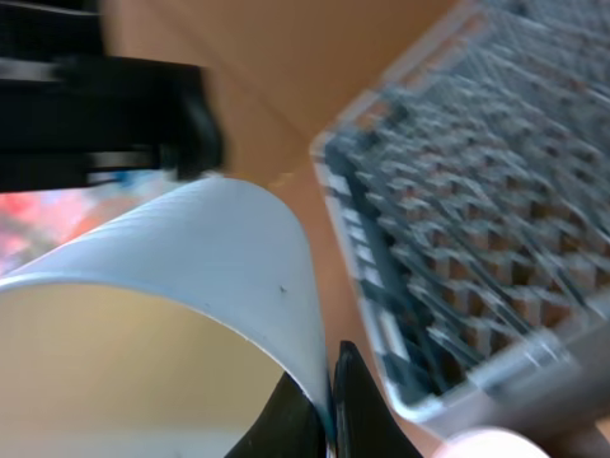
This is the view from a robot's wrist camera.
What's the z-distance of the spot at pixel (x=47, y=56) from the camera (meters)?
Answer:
0.200m
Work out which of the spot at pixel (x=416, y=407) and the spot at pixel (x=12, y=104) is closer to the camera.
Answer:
the spot at pixel (x=12, y=104)
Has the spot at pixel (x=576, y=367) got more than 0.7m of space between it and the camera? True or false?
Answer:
false
